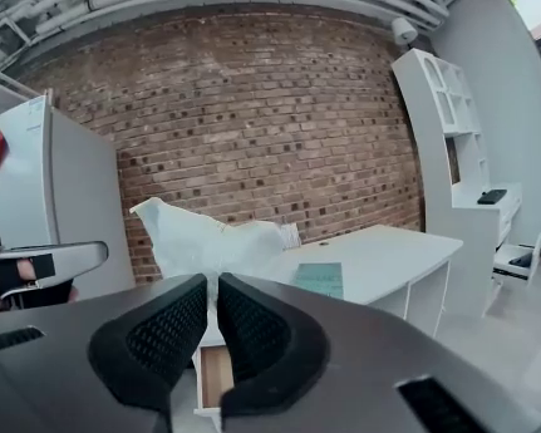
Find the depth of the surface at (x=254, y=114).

98.8 cm

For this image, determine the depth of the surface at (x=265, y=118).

101.0 cm

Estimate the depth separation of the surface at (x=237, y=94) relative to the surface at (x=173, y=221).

82.6 cm

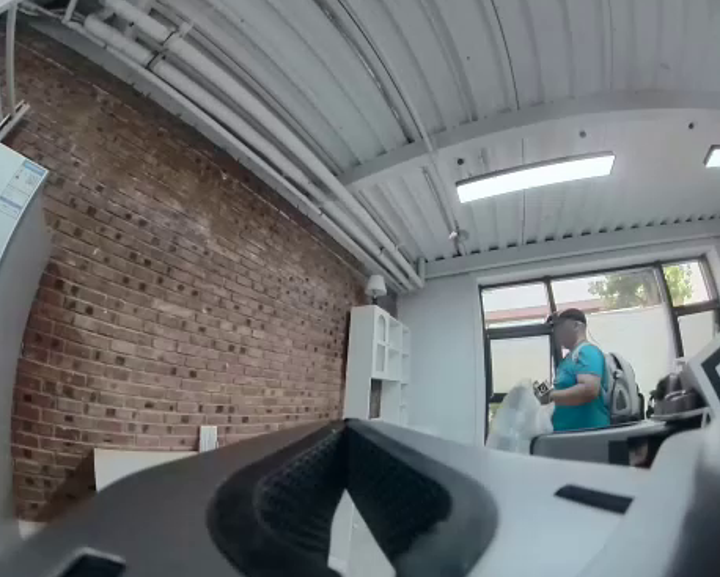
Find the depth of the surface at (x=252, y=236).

142.5 cm

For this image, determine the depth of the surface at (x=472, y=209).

228.8 cm

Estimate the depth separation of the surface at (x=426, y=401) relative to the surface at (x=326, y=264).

55.6 cm

